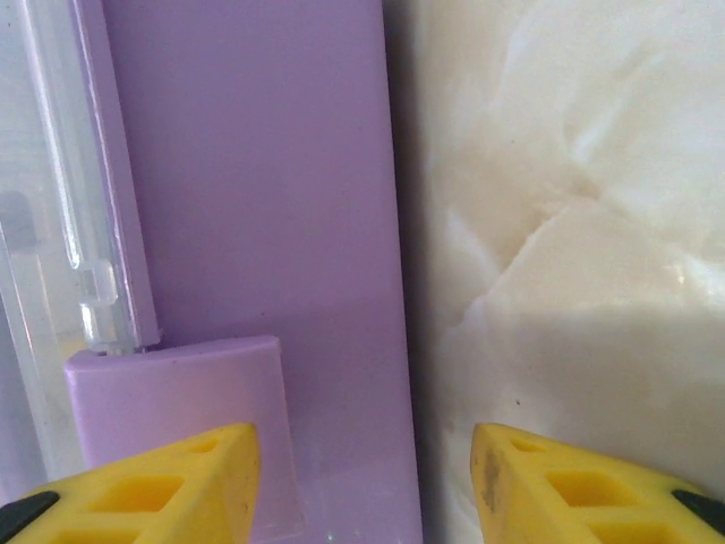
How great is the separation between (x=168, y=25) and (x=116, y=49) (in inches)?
0.50

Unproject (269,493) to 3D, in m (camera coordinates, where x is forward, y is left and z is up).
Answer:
(0.100, 0.021, -0.049)

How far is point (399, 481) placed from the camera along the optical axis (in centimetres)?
13.7

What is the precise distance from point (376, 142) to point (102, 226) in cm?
7.0

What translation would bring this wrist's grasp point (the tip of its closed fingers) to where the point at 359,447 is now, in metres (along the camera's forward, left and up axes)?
(0.037, 0.002, -0.015)

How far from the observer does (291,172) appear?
0.373 ft

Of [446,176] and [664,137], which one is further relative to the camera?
[446,176]

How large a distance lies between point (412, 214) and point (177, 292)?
0.238 ft

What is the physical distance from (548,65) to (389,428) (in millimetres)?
102

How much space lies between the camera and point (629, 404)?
0.075m

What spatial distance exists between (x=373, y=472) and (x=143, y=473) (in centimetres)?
7.9

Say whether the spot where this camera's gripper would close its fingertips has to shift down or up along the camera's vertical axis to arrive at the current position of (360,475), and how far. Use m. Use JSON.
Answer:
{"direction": "down", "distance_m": 0.024}

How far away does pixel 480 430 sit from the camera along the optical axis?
8.6 cm

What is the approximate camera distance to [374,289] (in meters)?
0.125

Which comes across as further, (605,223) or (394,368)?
(394,368)

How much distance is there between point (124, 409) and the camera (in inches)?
3.69

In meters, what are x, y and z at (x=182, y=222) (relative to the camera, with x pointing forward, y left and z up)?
(0.107, 0.043, 0.013)

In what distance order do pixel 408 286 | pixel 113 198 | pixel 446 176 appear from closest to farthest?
pixel 113 198 → pixel 446 176 → pixel 408 286

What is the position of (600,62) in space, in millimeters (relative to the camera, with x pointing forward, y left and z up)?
(71, -38, 34)

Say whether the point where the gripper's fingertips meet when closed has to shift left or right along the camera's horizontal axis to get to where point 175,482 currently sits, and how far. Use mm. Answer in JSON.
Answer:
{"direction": "left", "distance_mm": 30}

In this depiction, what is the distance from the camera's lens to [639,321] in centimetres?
7.1

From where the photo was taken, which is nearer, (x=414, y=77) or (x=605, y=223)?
(x=605, y=223)

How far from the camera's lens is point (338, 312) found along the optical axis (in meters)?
0.123

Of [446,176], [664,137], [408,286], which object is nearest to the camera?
[664,137]

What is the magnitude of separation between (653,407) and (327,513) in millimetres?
96

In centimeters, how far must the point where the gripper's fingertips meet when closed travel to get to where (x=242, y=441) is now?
2.6

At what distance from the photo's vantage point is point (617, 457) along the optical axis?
0.078 metres
